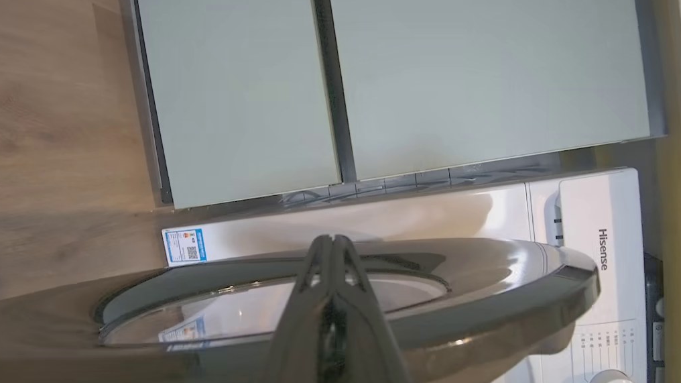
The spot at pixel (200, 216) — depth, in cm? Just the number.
65.5

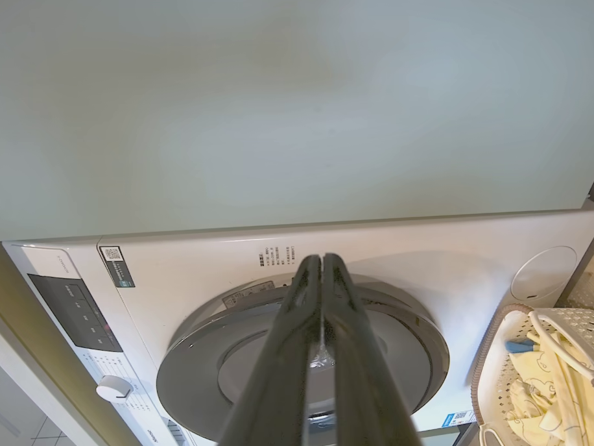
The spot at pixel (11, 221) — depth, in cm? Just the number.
36.1

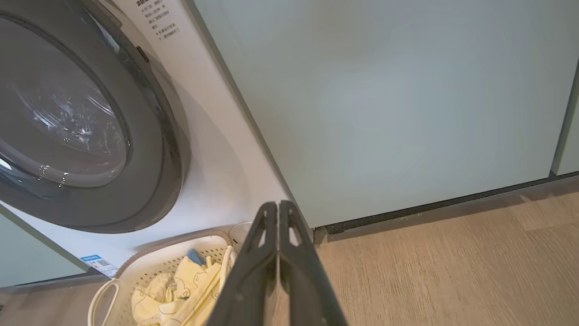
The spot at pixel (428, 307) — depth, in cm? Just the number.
45.2

